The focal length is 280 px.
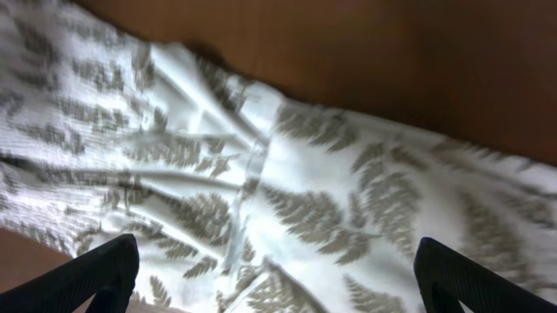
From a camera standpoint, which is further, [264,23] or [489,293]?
[264,23]

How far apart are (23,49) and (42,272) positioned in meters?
0.222

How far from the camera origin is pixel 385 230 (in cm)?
22.5

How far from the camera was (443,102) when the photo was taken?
9.72 inches

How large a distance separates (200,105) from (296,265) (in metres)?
0.158

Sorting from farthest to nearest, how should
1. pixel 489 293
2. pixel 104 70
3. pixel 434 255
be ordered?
1. pixel 104 70
2. pixel 434 255
3. pixel 489 293

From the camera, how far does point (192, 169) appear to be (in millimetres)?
243

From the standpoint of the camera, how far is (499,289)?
0.205 ft

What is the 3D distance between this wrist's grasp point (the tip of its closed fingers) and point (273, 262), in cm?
13.8

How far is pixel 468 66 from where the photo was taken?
0.814 ft

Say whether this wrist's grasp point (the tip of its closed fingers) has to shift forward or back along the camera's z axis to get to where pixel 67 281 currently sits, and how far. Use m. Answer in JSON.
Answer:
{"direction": "back", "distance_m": 0.029}

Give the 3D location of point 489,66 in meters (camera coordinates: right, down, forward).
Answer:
(0.189, -0.079, 0.247)

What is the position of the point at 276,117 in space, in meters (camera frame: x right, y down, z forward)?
(0.000, -0.033, 0.248)

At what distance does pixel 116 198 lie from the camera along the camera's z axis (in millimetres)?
237

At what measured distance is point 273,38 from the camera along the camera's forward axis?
0.873 feet

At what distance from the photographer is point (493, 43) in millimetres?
249

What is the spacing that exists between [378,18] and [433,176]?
0.152m

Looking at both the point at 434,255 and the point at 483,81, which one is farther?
the point at 483,81

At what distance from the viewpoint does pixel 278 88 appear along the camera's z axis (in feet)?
0.856

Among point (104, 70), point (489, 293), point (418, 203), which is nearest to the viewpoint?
point (489, 293)

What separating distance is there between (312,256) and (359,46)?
0.189m

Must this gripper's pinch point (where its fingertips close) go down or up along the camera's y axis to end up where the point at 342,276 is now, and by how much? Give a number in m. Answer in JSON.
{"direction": "down", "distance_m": 0.058}

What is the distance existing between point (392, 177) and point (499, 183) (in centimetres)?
8.9

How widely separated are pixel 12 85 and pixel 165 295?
0.260 m

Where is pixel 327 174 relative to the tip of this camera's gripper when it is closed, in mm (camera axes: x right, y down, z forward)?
(43, -19, 137)

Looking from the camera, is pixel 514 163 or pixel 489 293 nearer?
pixel 489 293

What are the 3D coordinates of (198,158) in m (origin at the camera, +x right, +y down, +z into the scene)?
(-0.067, 0.003, 0.244)
